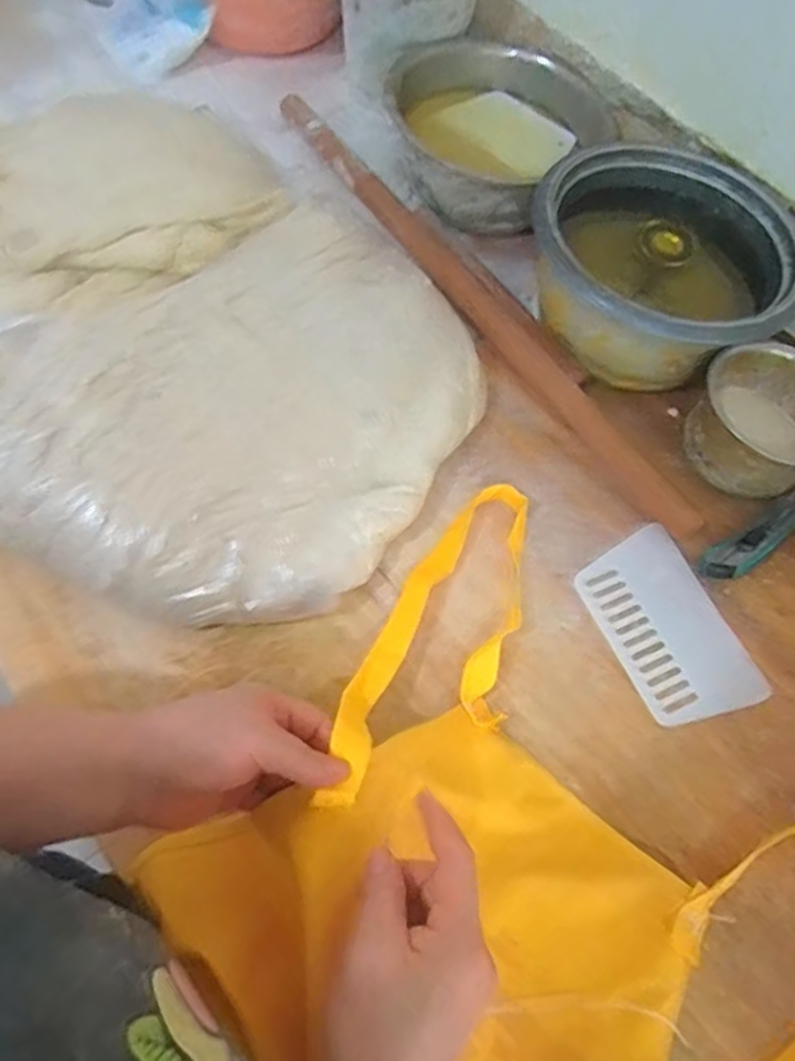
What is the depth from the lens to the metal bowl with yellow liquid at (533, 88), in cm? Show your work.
Opposite edges: (391, 119), (615, 119)
Real span parallel to the image plane ≈ 24.1 cm
Span in pixels = 615 - 391 = 224 px
Focal length ≈ 720 px
Distance from the camera = focal length × real span / span in pixels = 720 × 24.1 / 224 = 77.5 cm
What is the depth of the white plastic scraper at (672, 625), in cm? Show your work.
Opposite edges: (611, 548), (722, 714)
Real span parallel to the image plane ≈ 16.3 cm
Span in pixels = √((722 - 611)² + (714 - 548)²) = 200 px
Distance from the camera = focal length × real span / span in pixels = 720 × 16.3 / 200 = 58.7 cm
